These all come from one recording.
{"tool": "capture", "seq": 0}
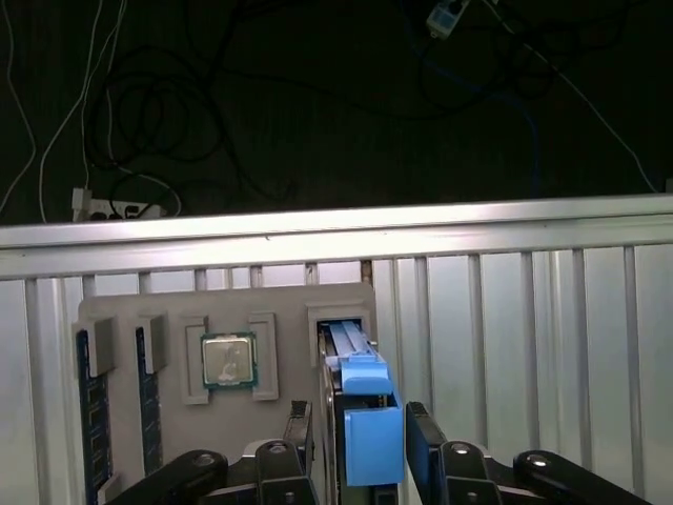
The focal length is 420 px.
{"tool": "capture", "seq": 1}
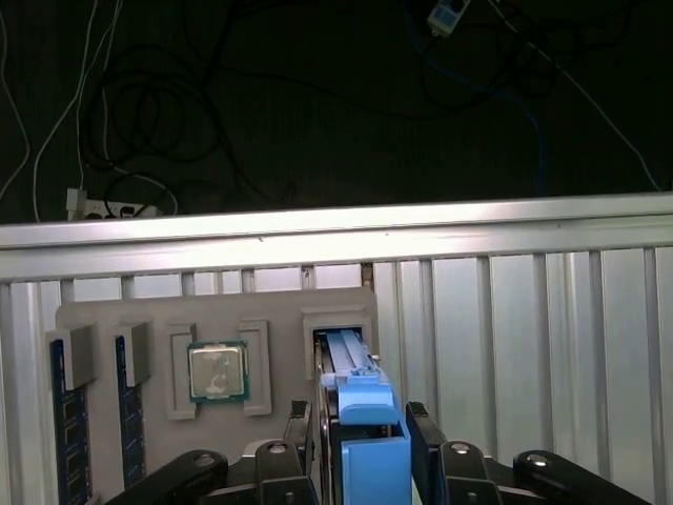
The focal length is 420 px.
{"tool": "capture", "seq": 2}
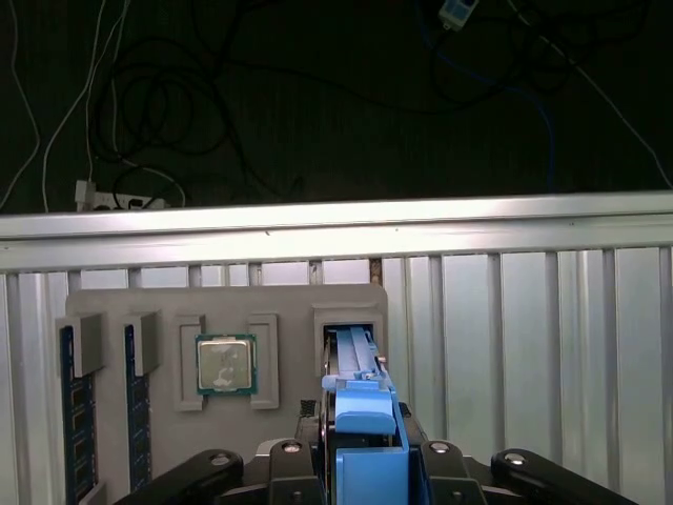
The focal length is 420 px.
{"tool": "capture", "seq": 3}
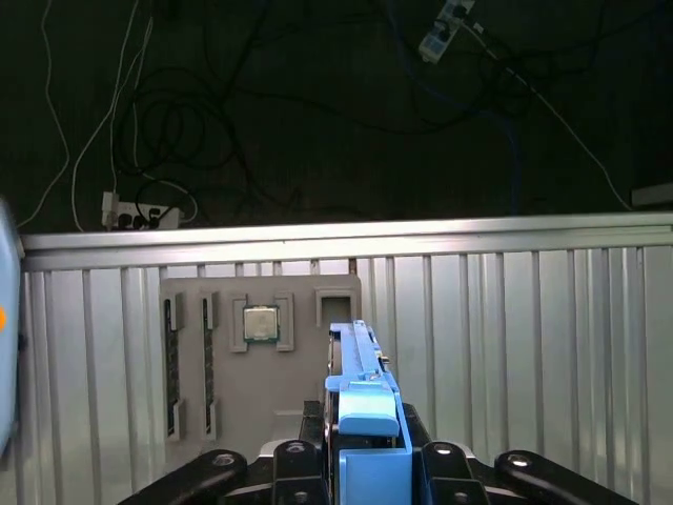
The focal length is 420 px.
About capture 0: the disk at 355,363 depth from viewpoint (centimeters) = 16.4
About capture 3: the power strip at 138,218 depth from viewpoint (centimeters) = 123.6
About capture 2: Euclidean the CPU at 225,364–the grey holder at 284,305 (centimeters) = 5.1
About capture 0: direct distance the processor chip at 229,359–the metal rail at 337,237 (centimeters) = 11.2
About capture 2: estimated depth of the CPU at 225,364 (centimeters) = 25.5
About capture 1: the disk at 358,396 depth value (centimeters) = 13.0
